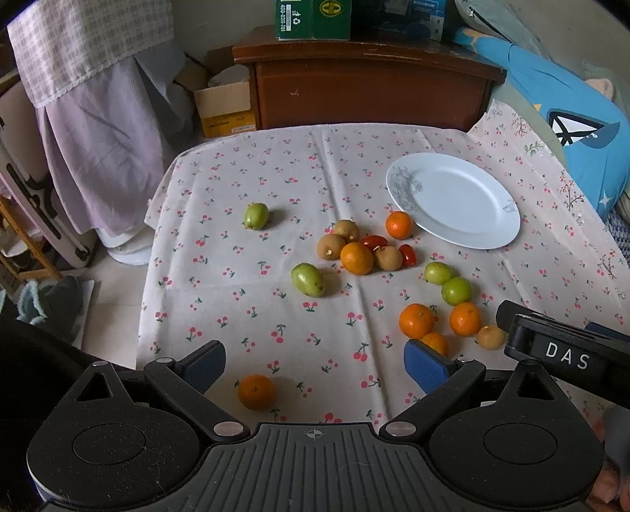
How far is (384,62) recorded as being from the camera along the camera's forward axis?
38.7cm

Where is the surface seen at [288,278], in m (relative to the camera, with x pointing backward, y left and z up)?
(-0.299, 0.028, -0.006)

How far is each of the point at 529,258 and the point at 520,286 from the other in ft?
0.181

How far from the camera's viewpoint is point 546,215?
355 millimetres

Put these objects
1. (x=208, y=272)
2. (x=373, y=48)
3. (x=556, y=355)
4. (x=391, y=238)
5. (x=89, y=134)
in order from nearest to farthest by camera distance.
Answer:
1. (x=556, y=355)
2. (x=208, y=272)
3. (x=391, y=238)
4. (x=373, y=48)
5. (x=89, y=134)

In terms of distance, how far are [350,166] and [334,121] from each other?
139 millimetres

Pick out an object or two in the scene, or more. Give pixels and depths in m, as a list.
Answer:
- dark wooden cabinet (366, 91): 0.436 m
- cherry-print tablecloth (276, 189): 0.386 m
- empty white plate (453, 199): 0.372 m
- cardboard box (225, 106): 0.545 m

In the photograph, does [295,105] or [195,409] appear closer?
[195,409]

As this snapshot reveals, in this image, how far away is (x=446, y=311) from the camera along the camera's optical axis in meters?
0.273

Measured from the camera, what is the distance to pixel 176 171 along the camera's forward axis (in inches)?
16.55

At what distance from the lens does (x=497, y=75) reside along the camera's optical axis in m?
0.377

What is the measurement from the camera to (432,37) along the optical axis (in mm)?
474

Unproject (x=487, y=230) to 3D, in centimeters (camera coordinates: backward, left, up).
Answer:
(-33.7, -22.5, 5.5)

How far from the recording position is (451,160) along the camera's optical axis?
415 millimetres

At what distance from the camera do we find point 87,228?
23.30 inches

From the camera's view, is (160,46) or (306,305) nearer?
(306,305)

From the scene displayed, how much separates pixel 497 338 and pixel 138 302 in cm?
75.1

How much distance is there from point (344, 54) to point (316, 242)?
1.027 feet
